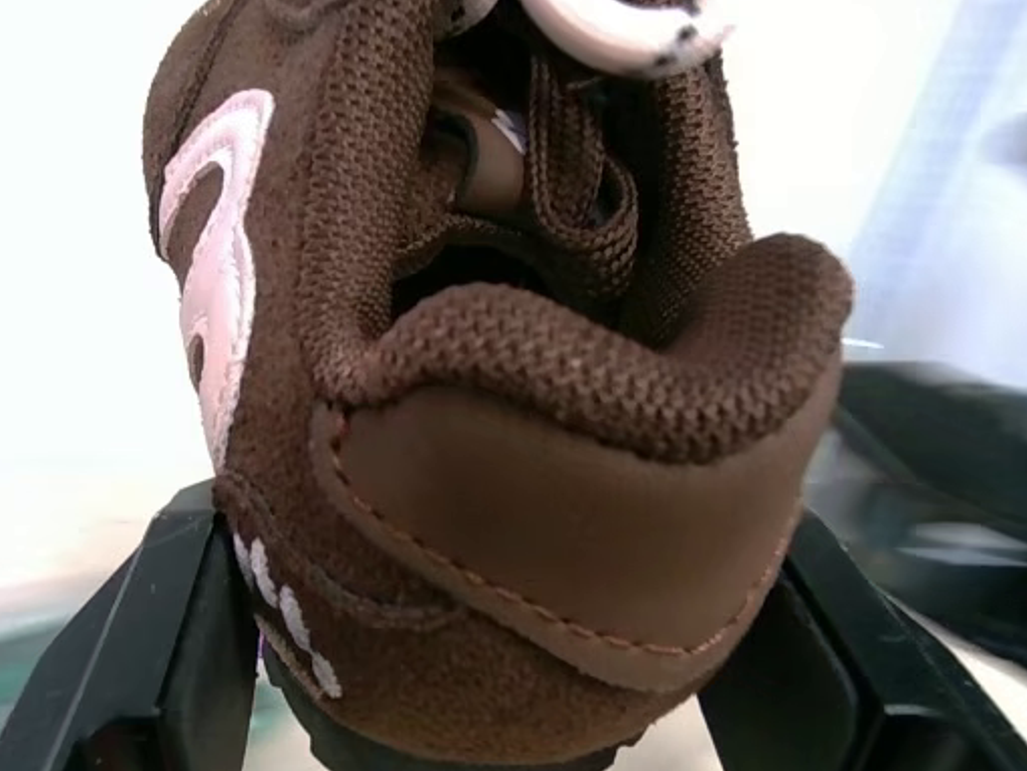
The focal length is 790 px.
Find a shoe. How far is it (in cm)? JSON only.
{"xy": [514, 385], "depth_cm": 5.3}
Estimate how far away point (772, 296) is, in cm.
6.1
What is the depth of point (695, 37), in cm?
6.3
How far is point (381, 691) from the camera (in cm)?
6.7
